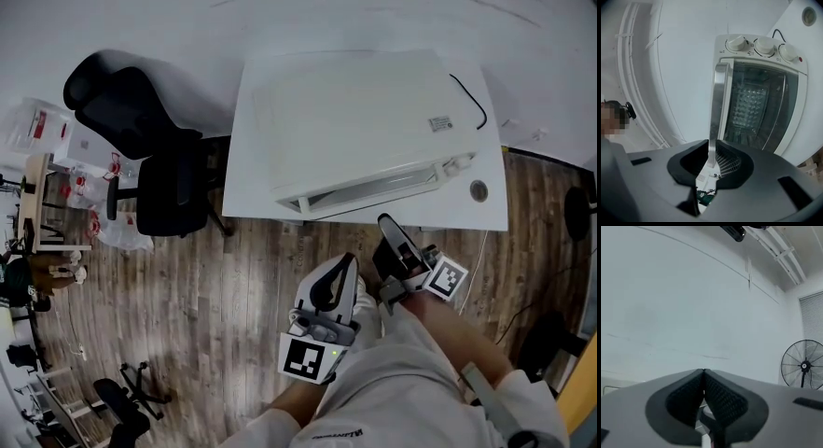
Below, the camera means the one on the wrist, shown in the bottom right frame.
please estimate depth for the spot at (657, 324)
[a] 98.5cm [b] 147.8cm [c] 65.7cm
c
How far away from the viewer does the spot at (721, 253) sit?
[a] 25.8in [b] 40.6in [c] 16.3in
b
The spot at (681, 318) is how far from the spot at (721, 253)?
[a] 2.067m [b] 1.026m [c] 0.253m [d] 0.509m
b
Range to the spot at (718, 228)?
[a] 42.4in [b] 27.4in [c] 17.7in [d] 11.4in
a
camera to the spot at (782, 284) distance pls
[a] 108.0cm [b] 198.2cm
b
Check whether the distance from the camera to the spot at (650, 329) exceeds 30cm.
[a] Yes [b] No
a
